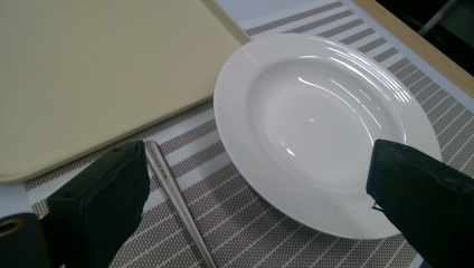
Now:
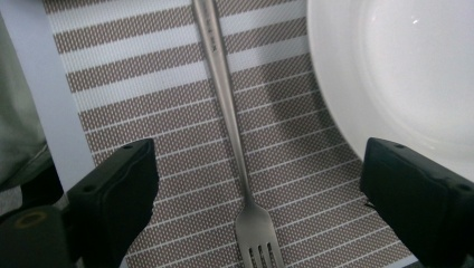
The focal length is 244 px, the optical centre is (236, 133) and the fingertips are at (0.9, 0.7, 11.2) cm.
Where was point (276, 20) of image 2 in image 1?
[205, 146]
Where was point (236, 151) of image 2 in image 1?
[203, 253]
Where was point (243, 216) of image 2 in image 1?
out of view
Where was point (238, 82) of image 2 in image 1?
[190, 195]
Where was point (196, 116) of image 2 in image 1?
[162, 233]
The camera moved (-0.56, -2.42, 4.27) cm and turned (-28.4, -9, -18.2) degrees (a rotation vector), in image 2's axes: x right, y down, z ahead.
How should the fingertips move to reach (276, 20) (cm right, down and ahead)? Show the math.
In image 1: (205, 146)
Lens distortion: small
Corrected for the turn = (205, 146) rotated by (28.4, 9, 18.2) degrees = (260, 14)
Shift in x = 260 − 276 = -16 px
Pixels from centre = 260 − 236 = 24 px
Depth = (focal length × move right − pixels from centre × move ahead) ÷ shift = (244 × (-0.56) − 24 × 4.27) ÷ (-16) = (-136.64 − 102.48) ÷ (-16) = -239.12 ÷ (-16) = 14.9 cm
Right of the camera = (x − centre x) × depth ÷ focal length = (276 − 236) × 14.9 ÷ 244 = 2.4 cm
Down from the camera = (y − centre y) × depth ÷ focal length = (20 − 133) × 14.9 ÷ 244 = -6.9 cm
From the fingertips = (right, down, depth) − fingertips = (2.4, -6.9, 14.9) − (0.9, 0.7, 11.2) = (1.5, -7.6, 3.7) cm
Is that point where the fingertips would close? no
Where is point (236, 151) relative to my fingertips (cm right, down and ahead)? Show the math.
In image 1: (203, 253)
Lens distortion: small
Corrected for the turn = (203, 253) rotated by (28.4, 9, 18.2) degrees = (229, 116)
Shift in y = 116 − 151 = -35 px
Pixels from centre = 116 − 133 = -17 px
Depth = (focal length × move down − pixels from centre × move ahead) ÷ shift = (244 × (-2.42) − (-17) × 4.27) ÷ (-35) = (-590.48 − (-72.59)) ÷ (-35) = -517.89 ÷ (-35) = 14.8 cm
Right of the camera = (x − centre x) × depth ÷ focal length = (236 − 236) × 14.8 ÷ 244 = 0.0 cm
Down from the camera = (y − centre y) × depth ÷ focal length = (151 − 133) × 14.8 ÷ 244 = 1.1 cm
From the fingertips = (right, down, depth) − fingertips = (0.0, 1.1, 14.8) − (0.9, 0.7, 11.2) = (-0.9, 0.4, 3.6) cm
Is that point where the fingertips would close? no
